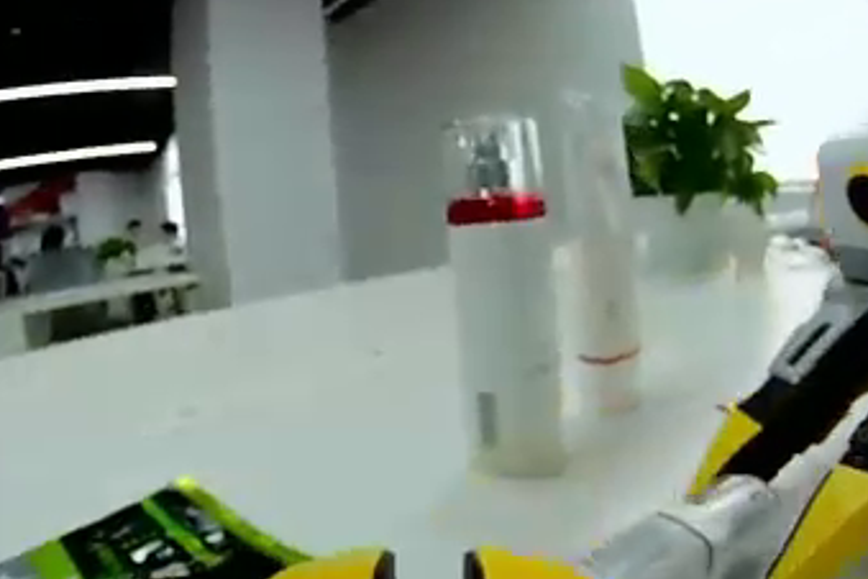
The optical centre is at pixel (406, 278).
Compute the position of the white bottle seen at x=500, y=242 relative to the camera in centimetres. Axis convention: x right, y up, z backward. (3.6, 2.5, -22.9)
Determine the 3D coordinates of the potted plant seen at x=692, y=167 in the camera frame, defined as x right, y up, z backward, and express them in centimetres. (45.7, 22.2, -79.7)
